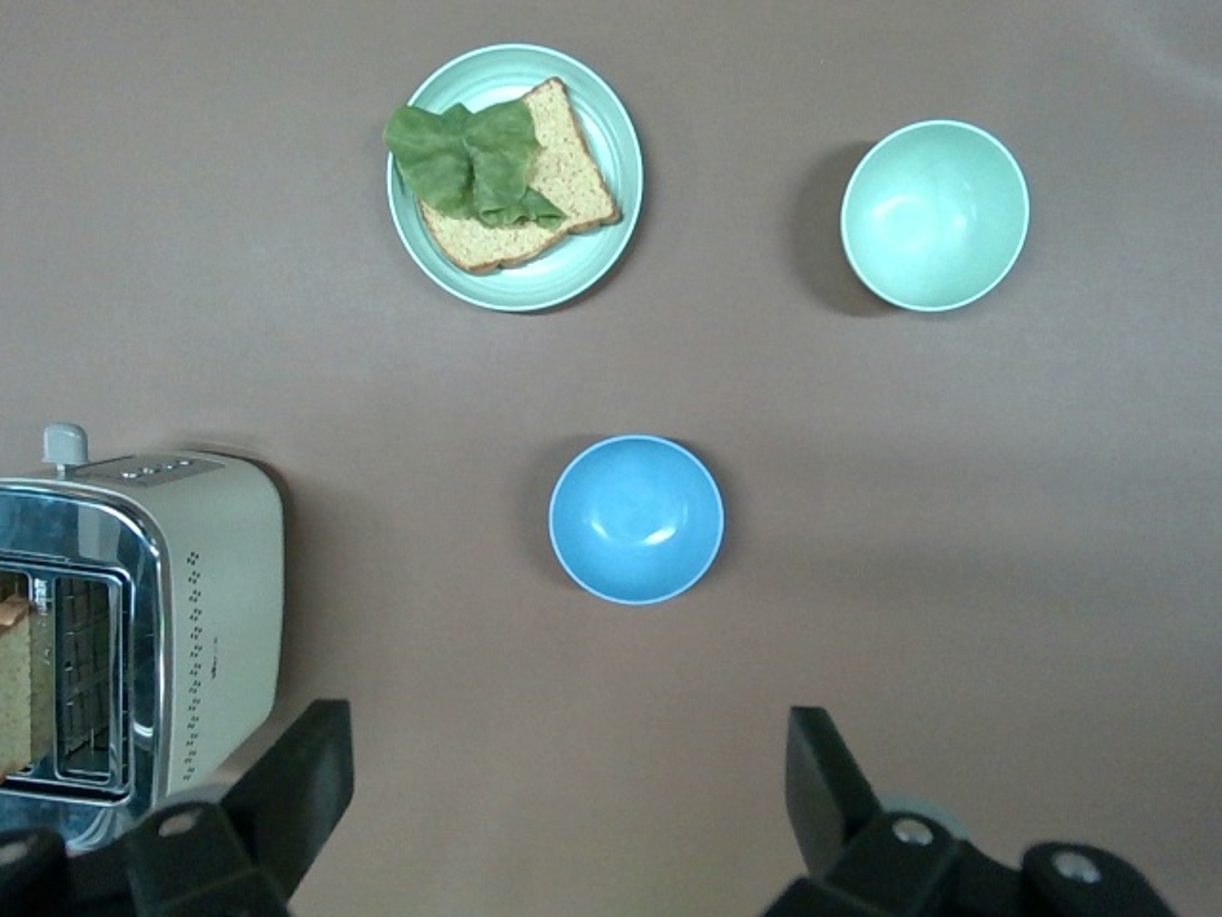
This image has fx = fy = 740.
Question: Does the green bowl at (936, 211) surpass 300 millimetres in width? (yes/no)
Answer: no

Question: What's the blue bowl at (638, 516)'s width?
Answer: About 138 millimetres.

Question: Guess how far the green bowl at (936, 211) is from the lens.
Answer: Close to 576 millimetres.

